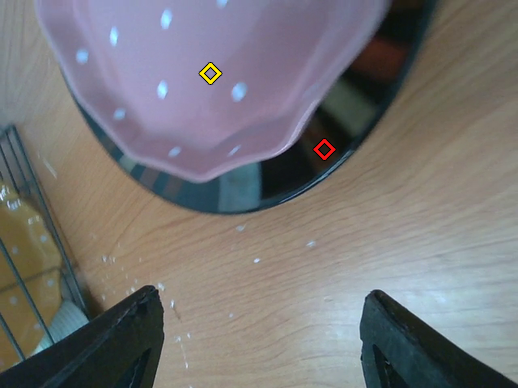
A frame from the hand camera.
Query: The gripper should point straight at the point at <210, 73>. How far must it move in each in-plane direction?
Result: Left: 25 mm, up: 54 mm.
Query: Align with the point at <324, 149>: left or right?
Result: Right.
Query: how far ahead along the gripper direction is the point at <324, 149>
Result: 53 mm.
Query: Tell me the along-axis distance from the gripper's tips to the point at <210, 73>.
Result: 85 mm.
